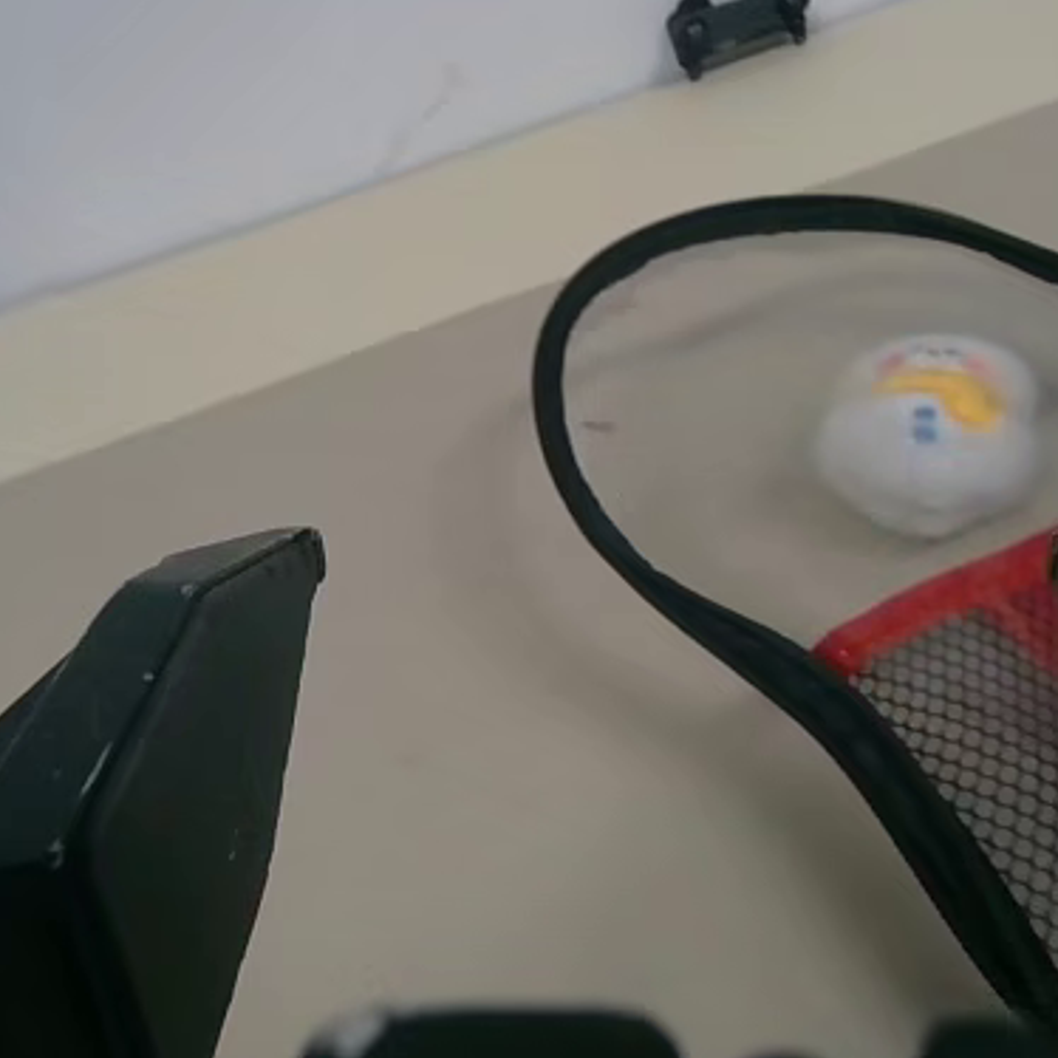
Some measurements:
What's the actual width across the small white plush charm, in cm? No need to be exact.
5 centimeters
